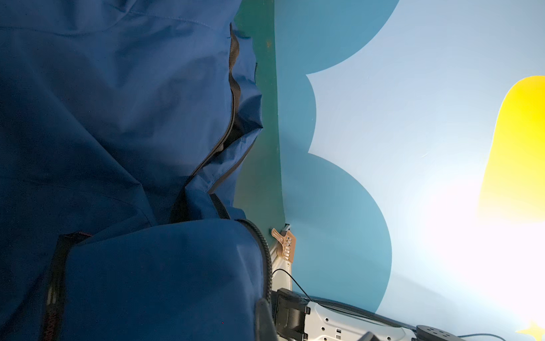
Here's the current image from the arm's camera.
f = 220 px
viewer distance to the point at 222,58 ... 10.8 inches
depth separation the point at 134,111 to the point at 168,188 ... 2.7 inches
less depth (the point at 396,156 vs the point at 130,10) ... The point at 130,10
depth of the point at 34,130 ... 5.5 inches
the point at 488,215 camera depth ... 21.6 inches
line length the point at 134,111 to the point at 130,10 ... 3.0 inches
measured distance the point at 396,156 to the point at 34,130 ... 25.7 inches
